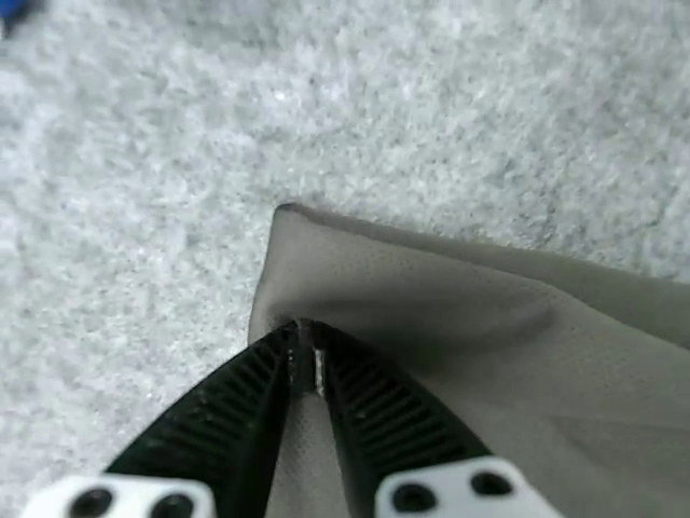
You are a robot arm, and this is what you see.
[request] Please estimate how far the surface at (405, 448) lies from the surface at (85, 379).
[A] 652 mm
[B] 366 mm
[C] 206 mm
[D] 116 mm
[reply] [D]
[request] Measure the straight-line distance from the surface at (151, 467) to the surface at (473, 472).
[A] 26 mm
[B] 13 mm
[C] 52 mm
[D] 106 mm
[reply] [C]
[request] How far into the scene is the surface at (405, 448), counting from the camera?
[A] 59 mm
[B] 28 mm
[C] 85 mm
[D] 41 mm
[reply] [C]
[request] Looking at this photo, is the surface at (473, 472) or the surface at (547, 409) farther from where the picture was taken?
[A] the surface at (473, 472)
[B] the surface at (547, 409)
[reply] [B]
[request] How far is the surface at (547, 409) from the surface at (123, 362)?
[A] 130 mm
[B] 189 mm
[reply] [A]
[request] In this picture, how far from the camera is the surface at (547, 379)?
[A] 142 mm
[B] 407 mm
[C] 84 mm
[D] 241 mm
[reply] [A]
